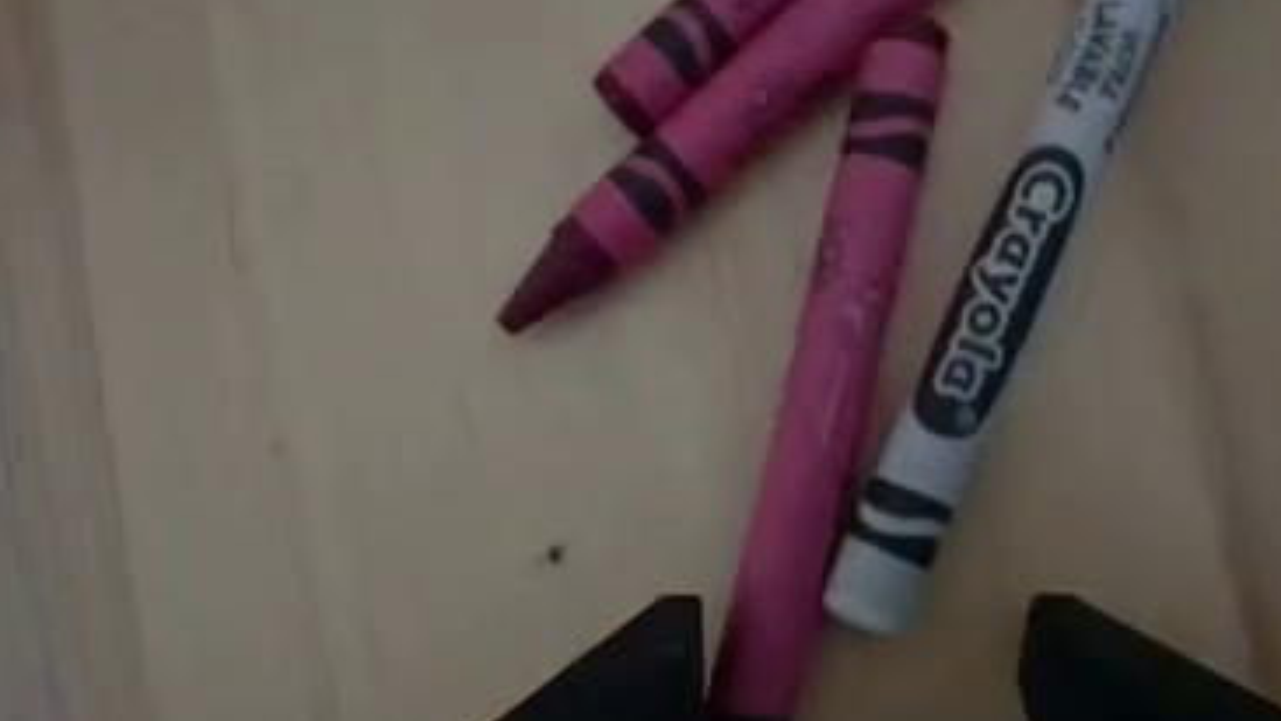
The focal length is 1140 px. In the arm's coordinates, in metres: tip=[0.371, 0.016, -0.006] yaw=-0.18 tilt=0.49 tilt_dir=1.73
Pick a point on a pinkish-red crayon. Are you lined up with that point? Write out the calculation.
Pinkish-red crayon: at (810, 449)
Spot straight below the gripper: (879, 656)
Gap right in the picture ≈ -0.006 m
Gap up in the picture ≈ 0.019 m
Picture right, in the arm's axes = (cos(yaw), sin(yaw)) = (cos(-0.18), sin(-0.18)) = (0.984, -0.179)
Picture up, in the arm's axes = (-sin(yaw), cos(yaw)) = (0.179, 0.984)
Move = gap right · picture right + gap up · picture up = -0.006 · (0.984, -0.179) + 0.019 · (0.179, 0.984) = (-0.003, 0.020) m
New position = tip + move = (0.371, 0.016) + (-0.003, 0.020) = (0.368, 0.036) m
Length of the move = √((-0.003)² + 0.020²) = 0.02022 m
Lined up (within 0.02 m)? 0.02022 ≥ 0.02, so no
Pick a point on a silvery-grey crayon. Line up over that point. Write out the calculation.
Silvery-grey crayon: at (1023, 246)
Spot straight below the gripper: (879, 656)
Gap right in the picture ≈ 0.015 m
Gap up in the picture ≈ 0.037 m
Picture right, in the arm's axes = (cos(yaw), sin(yaw)) = (cos(-0.18), sin(-0.18)) = (0.984, -0.179)
Picture up, in the arm's axes = (-sin(yaw), cos(yaw)) = (0.179, 0.984)
Move = gap right · picture right + gap up · picture up = 0.015 · (0.984, -0.179) + 0.037 · (0.179, 0.984) = (0.021, 0.034) m
New position = tip + move = (0.371, 0.016) + (0.021, 0.034) = (0.392, 0.050) m
Length of the move = √(0.021² + 0.034²) = 0.040 m
Lined up already (within 0.02 m)? 0.040 ≥ 0.02, so no
